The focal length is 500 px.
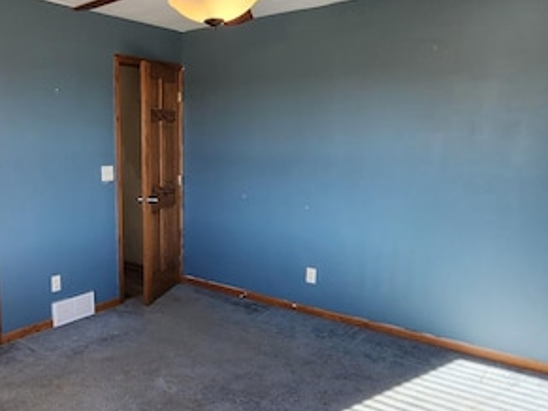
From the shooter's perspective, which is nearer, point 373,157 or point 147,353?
point 147,353

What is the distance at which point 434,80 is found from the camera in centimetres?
352

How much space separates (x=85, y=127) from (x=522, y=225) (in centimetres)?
295

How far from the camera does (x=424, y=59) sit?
3532mm

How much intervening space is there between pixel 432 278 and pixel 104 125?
8.56ft

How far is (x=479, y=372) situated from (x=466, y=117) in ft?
5.10

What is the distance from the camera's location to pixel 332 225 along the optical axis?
156 inches

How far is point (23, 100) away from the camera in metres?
3.09

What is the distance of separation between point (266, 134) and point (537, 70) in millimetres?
1803

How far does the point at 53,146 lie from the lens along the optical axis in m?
3.33

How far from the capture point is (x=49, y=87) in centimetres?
327

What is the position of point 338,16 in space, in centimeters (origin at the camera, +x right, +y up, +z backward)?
(41, 135, -377)

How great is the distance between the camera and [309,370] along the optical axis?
3.12 metres

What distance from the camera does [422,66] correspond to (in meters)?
3.54

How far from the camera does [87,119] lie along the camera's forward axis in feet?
11.8

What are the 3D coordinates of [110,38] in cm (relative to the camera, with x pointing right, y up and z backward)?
(-128, 130, -371)

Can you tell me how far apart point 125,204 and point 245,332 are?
2299 mm

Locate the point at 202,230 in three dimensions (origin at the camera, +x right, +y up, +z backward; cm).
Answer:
(-69, -24, -463)

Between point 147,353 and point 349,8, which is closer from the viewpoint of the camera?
point 147,353

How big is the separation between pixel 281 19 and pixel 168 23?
94 cm
